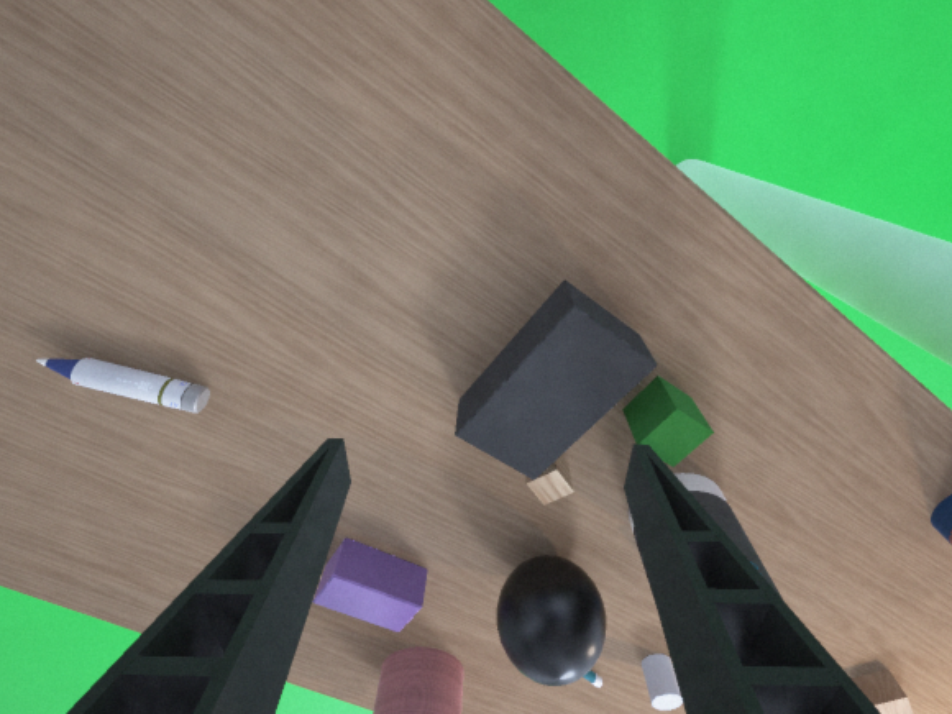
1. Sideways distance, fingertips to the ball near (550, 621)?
Close to 3.5 cm right.
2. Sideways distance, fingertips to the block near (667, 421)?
Close to 9.3 cm right.
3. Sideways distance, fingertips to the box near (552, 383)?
Close to 3.0 cm right.
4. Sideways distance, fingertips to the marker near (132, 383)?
Close to 19.9 cm left.
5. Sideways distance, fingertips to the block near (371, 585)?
Close to 8.3 cm left.
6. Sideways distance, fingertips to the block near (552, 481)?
Close to 3.6 cm right.
